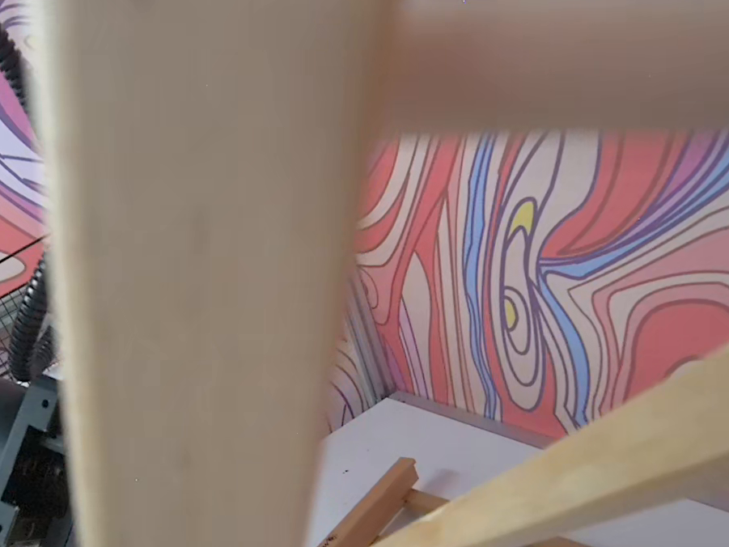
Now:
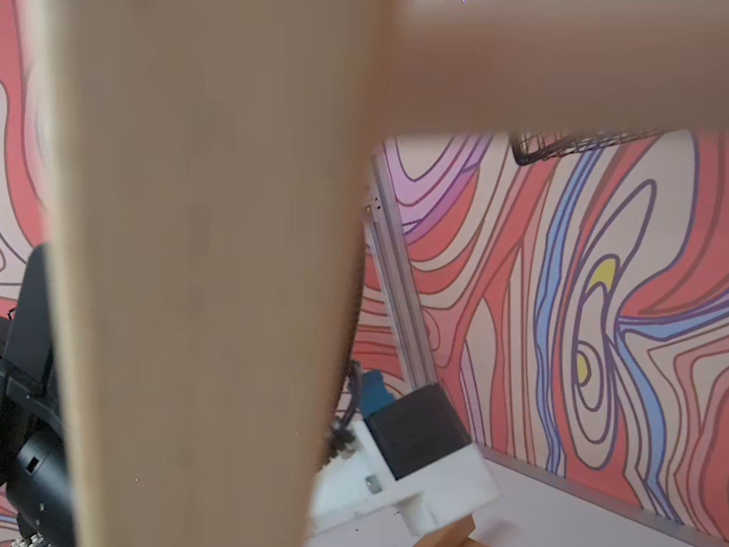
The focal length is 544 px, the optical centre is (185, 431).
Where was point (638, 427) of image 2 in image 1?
[564, 366]
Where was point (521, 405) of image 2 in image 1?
[458, 356]
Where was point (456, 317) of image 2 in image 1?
[391, 273]
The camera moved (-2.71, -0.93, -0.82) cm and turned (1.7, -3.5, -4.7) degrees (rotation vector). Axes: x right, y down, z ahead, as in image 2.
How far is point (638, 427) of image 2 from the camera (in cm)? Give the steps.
Same point in image 1: (564, 366)
Lens distortion: small
Without the rotation = (564, 366) rotated by (-1.7, 3.5, 4.7) degrees = (618, 414)
Parallax in x = 618 - 638 = -20 px
Pixels from centre = 618 - 185 = 433 px
Depth = (focal length * move right - pixels from centre * move ahead) / parallax = (544 * (-2.71) - 433 * (-0.82)) / (-20) = (-1474.24 - (-355.06)) / (-20) = -1119.18 / (-20) = 56.0 cm
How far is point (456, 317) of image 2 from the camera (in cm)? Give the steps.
Same point in image 1: (391, 273)
Lens distortion: small, but non-square pixels can throw off triangulation
Estimated depth: about 77.4 cm
